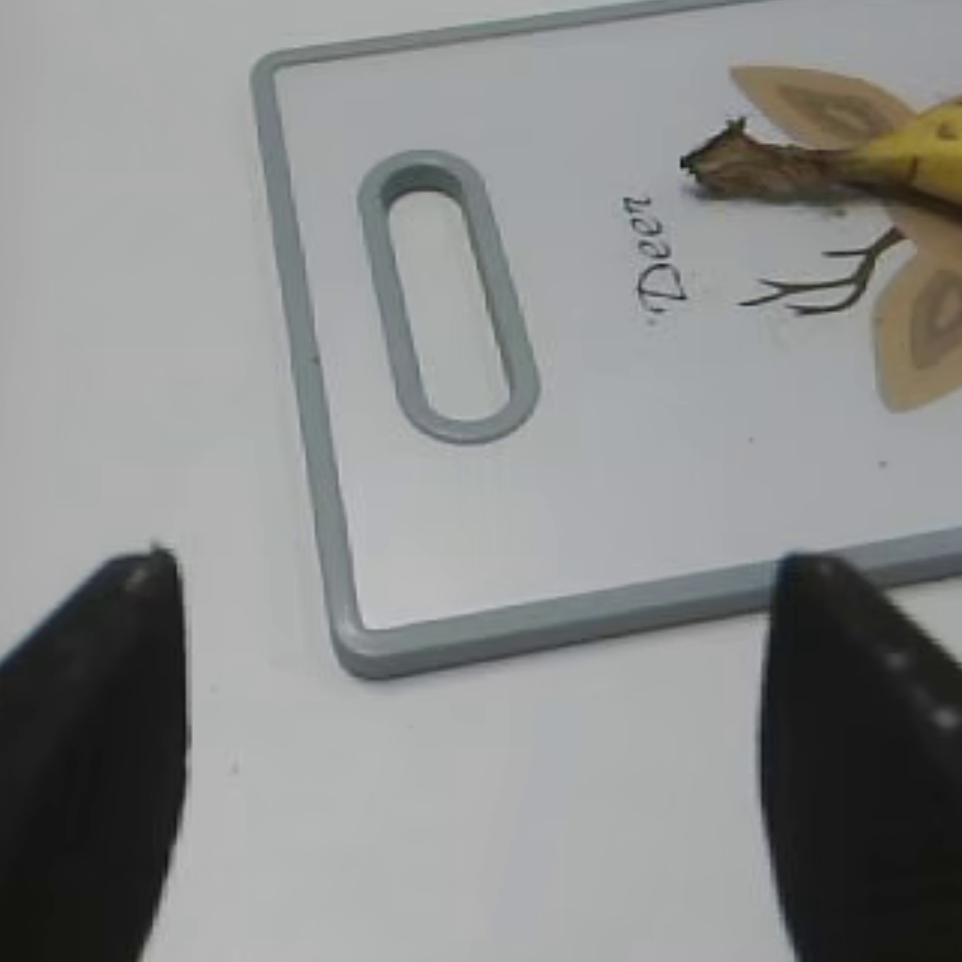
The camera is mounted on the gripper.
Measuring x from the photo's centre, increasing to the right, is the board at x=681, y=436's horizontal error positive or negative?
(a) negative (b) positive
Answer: b
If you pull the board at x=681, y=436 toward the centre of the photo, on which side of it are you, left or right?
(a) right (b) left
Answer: b
